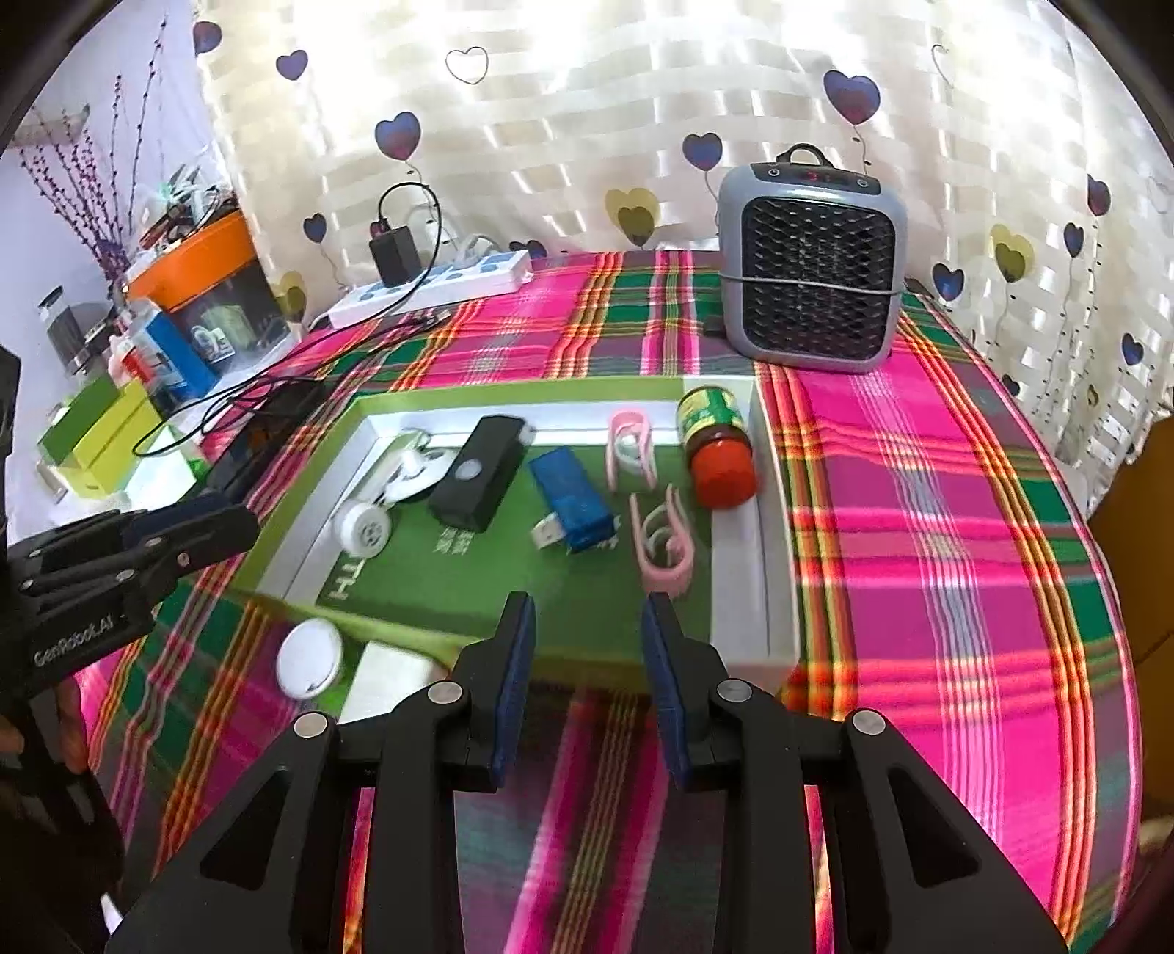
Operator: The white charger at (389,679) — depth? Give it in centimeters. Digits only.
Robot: 14.6
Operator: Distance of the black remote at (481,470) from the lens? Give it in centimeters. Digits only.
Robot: 21.1
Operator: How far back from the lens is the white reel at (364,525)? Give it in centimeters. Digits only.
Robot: 19.8
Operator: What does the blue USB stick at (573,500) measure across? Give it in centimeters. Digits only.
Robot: 2.3
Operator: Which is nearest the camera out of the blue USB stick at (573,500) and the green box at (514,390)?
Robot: blue USB stick
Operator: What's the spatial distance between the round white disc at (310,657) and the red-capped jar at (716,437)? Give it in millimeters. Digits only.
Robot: 189
